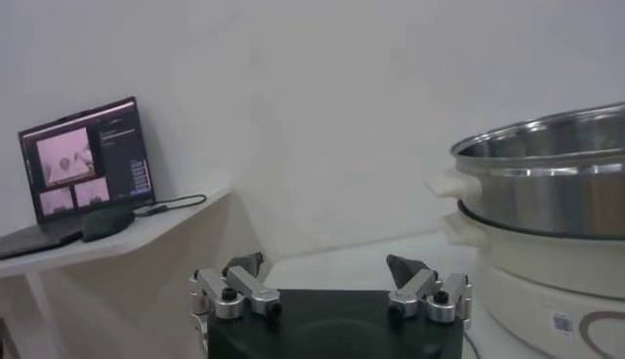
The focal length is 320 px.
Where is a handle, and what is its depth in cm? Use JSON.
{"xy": [463, 233], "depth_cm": 37.4}
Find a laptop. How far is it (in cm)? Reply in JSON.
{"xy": [83, 151], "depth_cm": 77.9}
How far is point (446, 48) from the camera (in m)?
0.65
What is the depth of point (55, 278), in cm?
90.5
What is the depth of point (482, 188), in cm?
33.8
